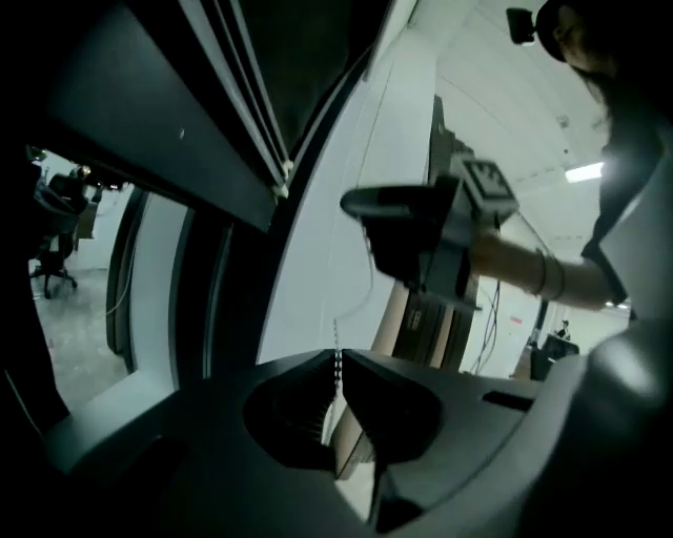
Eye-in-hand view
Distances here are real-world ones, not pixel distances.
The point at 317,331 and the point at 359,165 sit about 15.3 inches from each other.
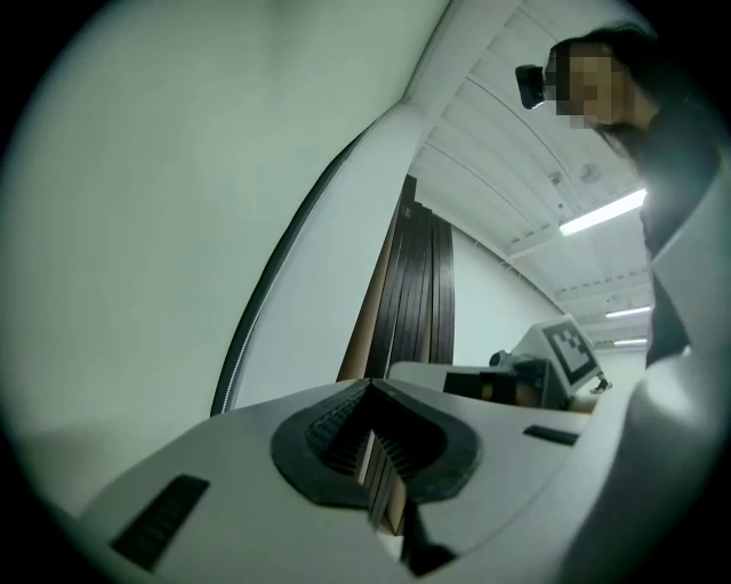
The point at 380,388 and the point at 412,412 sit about 1.1 inches from each other.
